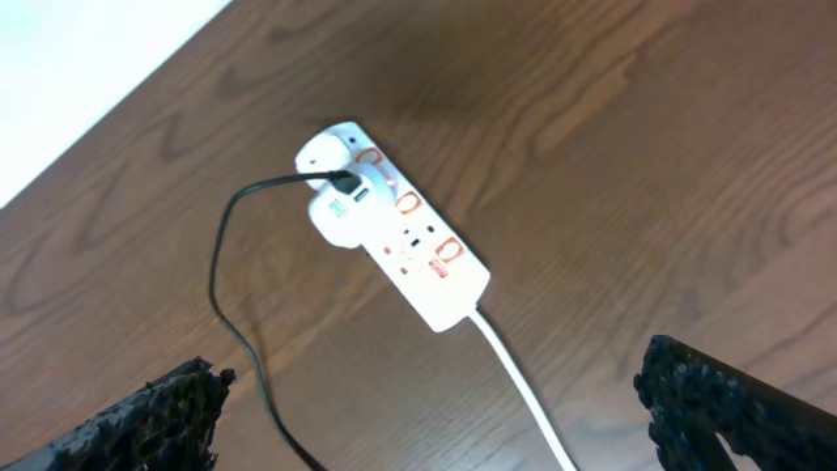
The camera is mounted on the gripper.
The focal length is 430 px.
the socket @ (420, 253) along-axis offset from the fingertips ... 9.6 in
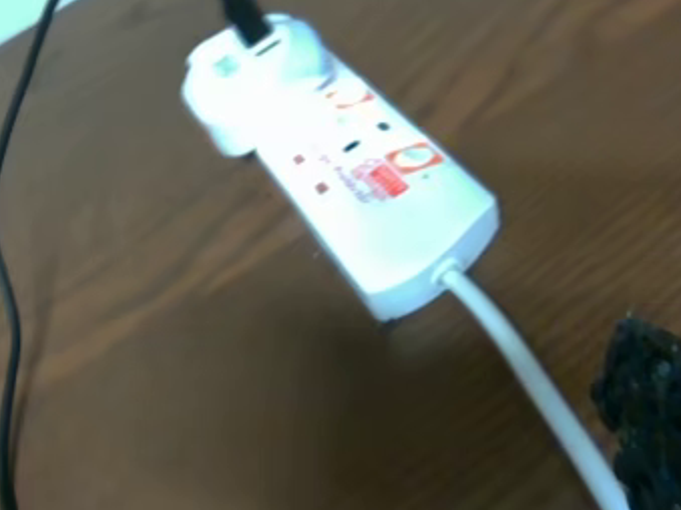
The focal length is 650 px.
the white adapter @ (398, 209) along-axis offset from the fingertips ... 6.2 in
